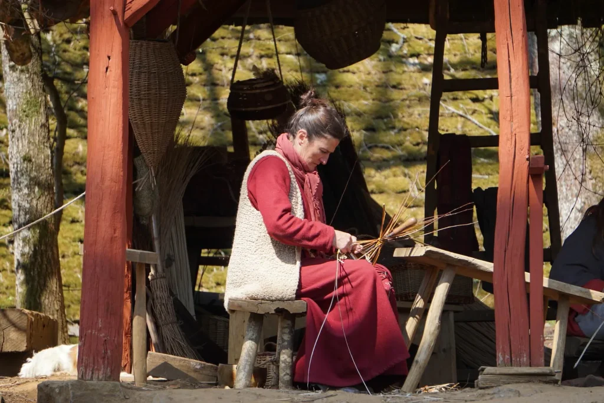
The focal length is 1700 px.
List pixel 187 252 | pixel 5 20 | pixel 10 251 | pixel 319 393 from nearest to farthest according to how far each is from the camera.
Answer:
pixel 319 393
pixel 5 20
pixel 187 252
pixel 10 251

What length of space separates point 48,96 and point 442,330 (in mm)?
5968

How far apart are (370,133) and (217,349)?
18.5 ft

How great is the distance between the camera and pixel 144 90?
9.86 m

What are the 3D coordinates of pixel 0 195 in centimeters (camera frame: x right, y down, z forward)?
(-280, -5, 1580)

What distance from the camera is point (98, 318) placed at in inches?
291

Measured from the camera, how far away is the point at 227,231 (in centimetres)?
1305

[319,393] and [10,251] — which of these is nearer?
[319,393]

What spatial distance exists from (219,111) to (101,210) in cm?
961

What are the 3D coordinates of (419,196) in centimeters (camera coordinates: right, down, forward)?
(118, -5, 1706)

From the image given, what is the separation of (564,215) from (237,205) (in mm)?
5641

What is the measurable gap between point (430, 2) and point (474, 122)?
4.49m

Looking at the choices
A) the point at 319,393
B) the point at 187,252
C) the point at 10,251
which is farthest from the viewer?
the point at 10,251

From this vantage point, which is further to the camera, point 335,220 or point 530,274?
point 335,220

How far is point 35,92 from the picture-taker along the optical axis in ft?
40.5

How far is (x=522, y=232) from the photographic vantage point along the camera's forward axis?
7.61m

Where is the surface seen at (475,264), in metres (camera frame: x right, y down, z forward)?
(0.82, 0.30, 8.00)

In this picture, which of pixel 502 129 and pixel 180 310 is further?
pixel 180 310

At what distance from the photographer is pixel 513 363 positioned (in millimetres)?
7516

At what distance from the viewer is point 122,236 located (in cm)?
759

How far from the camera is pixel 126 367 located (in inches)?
400

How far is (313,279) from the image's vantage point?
787cm

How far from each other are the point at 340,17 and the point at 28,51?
229 cm
